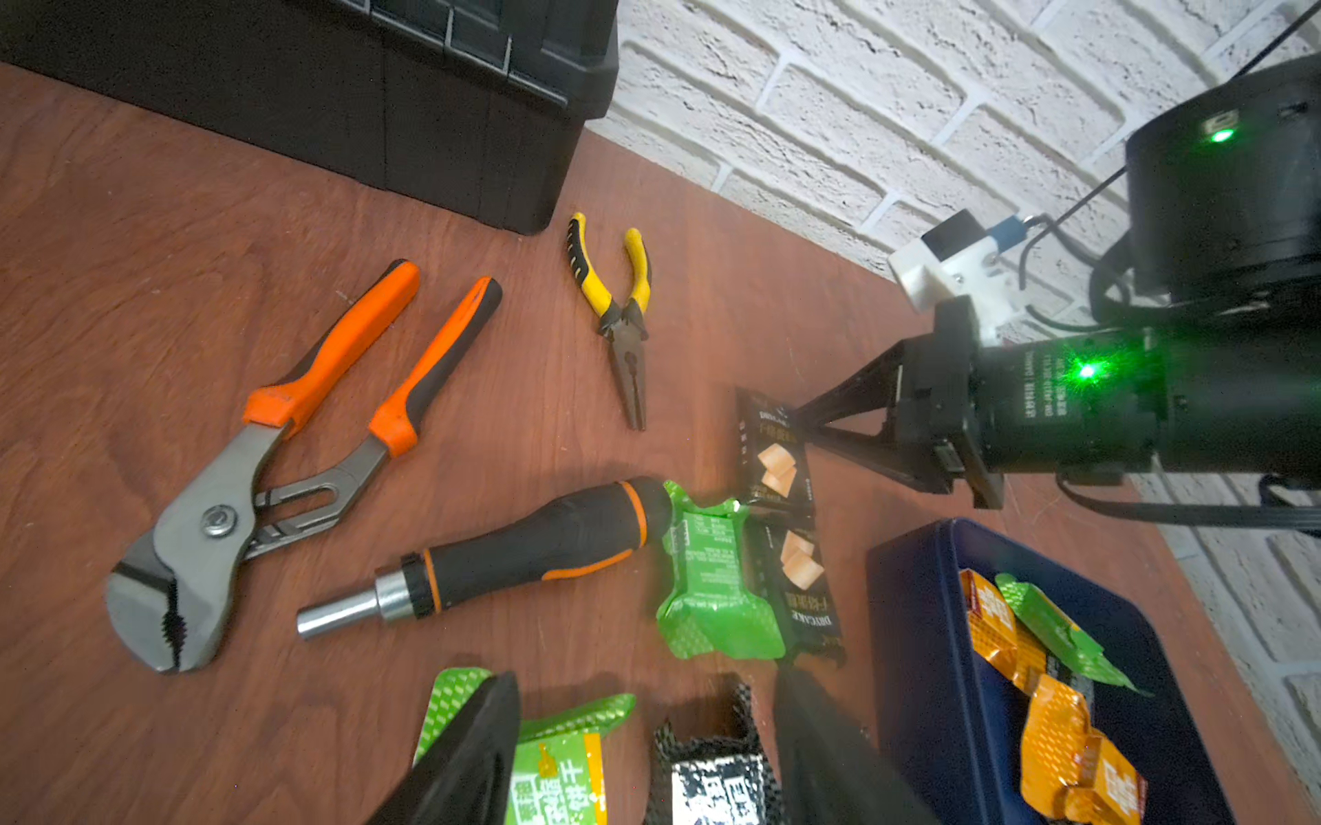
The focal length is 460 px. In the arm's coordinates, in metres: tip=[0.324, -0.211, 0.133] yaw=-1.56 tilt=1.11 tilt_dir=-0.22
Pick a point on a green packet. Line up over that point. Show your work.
Green packet: at (559, 771)
Spot straight below the gripper: (525, 720)
Offset right in the image ≈ 0.010 m
Offset up in the image ≈ -0.016 m
Image right, in the arm's axes = (cos(yaw), sin(yaw)) = (cos(-1.56), sin(-1.56)) = (0.011, -1.000)
Image up, in the arm's axes = (-sin(yaw), cos(yaw)) = (1.000, 0.011)
Move = offset right × image right + offset up × image up = 0.010 × (0.011, -1.000) + (-0.016) × (1.000, 0.011) = (-0.016, -0.010) m
Goal = tip + move = (0.324, -0.211) + (-0.016, -0.010) = (0.308, -0.221) m
Distance to move = √((-0.016)² + (-0.010)²) = 0.019 m
Already lined up (within 0.02 m)? 0.019 < 0.02, so yes
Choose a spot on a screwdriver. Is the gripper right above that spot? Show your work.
Screwdriver: at (528, 551)
Spot straight below the gripper: (525, 720)
Offset right in the image ≈ -0.013 m
Offset up in the image ≈ 0.054 m
Image right, in the arm's axes = (cos(yaw), sin(yaw)) = (cos(-1.56), sin(-1.56)) = (0.011, -1.000)
Image up, in the arm's axes = (-sin(yaw), cos(yaw)) = (1.000, 0.011)
Move = offset right × image right + offset up × image up = -0.013 × (0.011, -1.000) + 0.054 × (1.000, 0.011) = (0.054, 0.014) m
Goal = tip + move = (0.324, -0.211) + (0.054, 0.014) = (0.378, -0.197) m
Distance to move = √(0.054² + 0.014²) = 0.056 m
Lined up (within 0.02 m)? 0.056 ≥ 0.02, so no
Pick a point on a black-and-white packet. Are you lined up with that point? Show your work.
Black-and-white packet: at (716, 777)
Spot straight below the gripper: (525, 720)
Offset right in the image ≈ 0.074 m
Offset up in the image ≈ -0.019 m
Image right, in the arm's axes = (cos(yaw), sin(yaw)) = (cos(-1.56), sin(-1.56)) = (0.011, -1.000)
Image up, in the arm's axes = (-sin(yaw), cos(yaw)) = (1.000, 0.011)
Move = offset right × image right + offset up × image up = 0.074 × (0.011, -1.000) + (-0.019) × (1.000, 0.011) = (-0.018, -0.074) m
Goal = tip + move = (0.324, -0.211) + (-0.018, -0.074) = (0.306, -0.285) m
Distance to move = √((-0.018)² + (-0.074)²) = 0.076 m
Lined up (within 0.02 m)? 0.076 ≥ 0.02, so no
